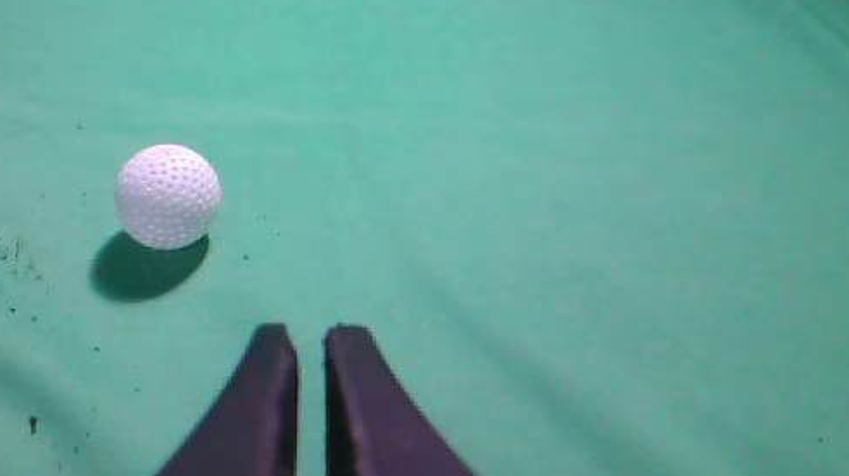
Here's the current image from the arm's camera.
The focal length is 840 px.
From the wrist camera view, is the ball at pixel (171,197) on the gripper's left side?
yes
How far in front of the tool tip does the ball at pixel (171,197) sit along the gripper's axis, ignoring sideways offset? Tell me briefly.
0.170 meters ahead.
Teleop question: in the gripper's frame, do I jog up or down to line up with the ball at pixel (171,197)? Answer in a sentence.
Go down.
